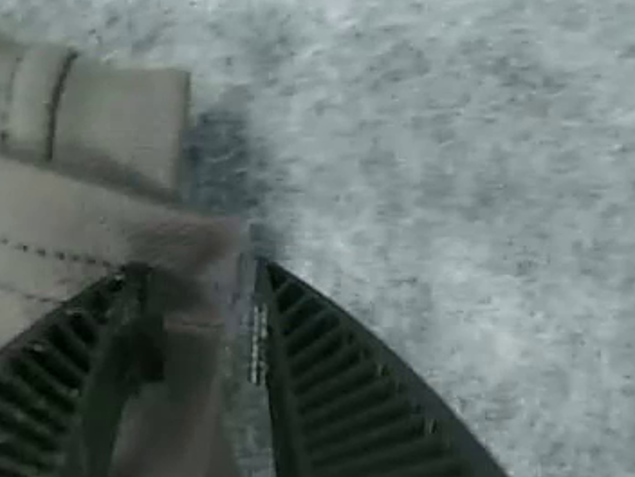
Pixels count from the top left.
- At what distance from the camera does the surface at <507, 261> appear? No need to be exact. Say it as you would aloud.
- sixteen centimetres
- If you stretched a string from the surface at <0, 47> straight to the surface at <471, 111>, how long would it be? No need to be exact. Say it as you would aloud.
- eight centimetres
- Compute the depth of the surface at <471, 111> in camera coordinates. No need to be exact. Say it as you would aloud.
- fifteen centimetres
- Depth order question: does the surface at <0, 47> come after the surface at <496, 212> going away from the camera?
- no
